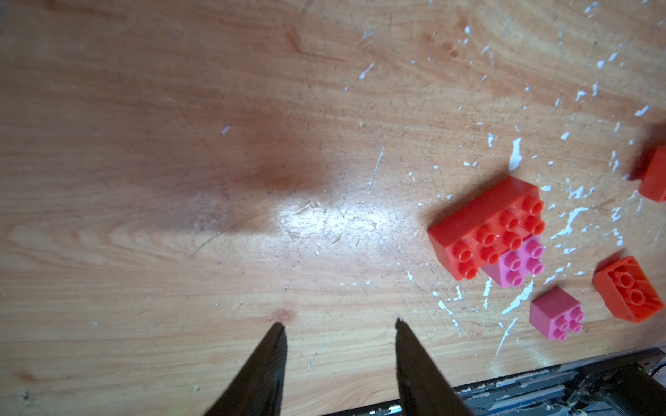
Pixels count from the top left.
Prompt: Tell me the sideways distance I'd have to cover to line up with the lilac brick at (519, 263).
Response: right by 11.8 centimetres

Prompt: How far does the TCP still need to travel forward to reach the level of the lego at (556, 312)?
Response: 7.8 centimetres

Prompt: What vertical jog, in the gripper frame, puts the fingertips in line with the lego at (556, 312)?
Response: down by 8.6 centimetres

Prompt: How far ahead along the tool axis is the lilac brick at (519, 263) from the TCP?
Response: 5.5 centimetres

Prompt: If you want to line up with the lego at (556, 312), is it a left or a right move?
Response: right

